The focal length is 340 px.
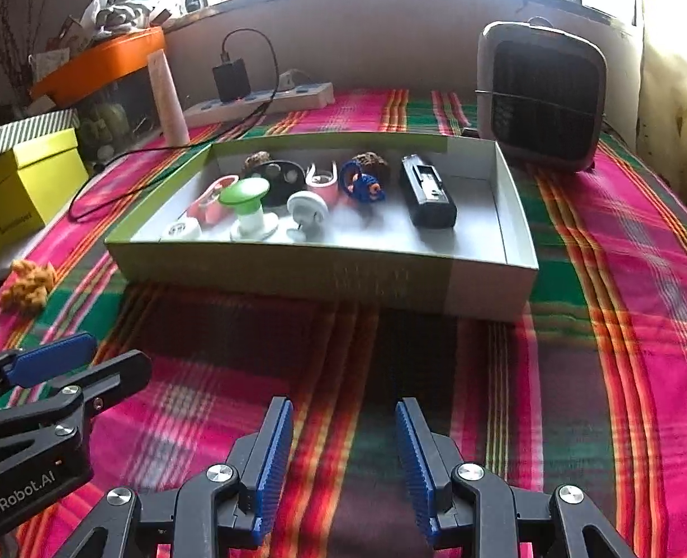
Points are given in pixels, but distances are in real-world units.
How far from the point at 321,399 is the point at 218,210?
16.1 cm

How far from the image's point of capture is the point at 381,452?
114 millimetres

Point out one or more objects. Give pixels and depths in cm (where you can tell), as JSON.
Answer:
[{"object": "blue knitted toy", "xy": [363, 184], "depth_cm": 21.6}, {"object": "orange knitted toy", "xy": [28, 279]}, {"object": "shallow cardboard box", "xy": [321, 276], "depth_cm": 15.6}, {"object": "small heater", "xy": [542, 95], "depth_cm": 22.2}, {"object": "green-topped stand", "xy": [246, 198], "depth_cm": 19.4}]

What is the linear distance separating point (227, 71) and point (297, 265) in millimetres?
454

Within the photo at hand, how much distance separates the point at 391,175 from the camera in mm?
256

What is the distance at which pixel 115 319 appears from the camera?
18.1 centimetres

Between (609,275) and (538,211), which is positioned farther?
(538,211)

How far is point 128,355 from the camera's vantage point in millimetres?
126

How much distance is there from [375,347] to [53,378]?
179mm

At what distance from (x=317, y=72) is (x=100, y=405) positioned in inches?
24.37

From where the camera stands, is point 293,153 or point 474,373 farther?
point 293,153

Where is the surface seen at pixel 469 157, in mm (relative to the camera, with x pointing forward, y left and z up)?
(237, -94, 94)

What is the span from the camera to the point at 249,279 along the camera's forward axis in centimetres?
16.9

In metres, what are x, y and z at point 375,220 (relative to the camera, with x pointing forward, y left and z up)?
(0.216, -0.020, 0.037)

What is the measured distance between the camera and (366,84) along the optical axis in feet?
1.800

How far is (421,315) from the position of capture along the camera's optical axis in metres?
0.157

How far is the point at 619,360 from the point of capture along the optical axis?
0.125 meters

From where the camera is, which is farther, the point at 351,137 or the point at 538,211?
the point at 351,137
